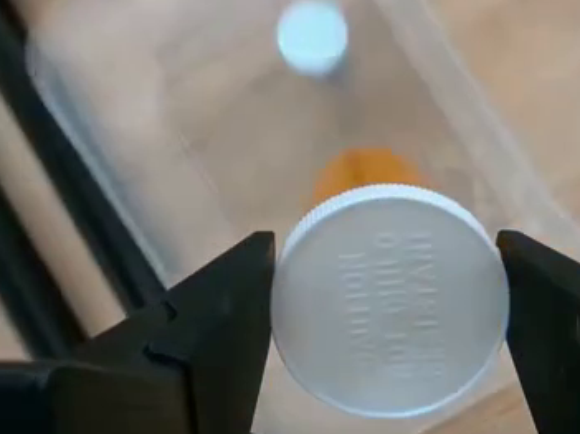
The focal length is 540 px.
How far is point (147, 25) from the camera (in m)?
0.284
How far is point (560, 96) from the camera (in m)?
0.266
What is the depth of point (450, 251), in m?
0.099
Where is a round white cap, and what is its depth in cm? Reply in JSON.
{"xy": [311, 28], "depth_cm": 20.4}
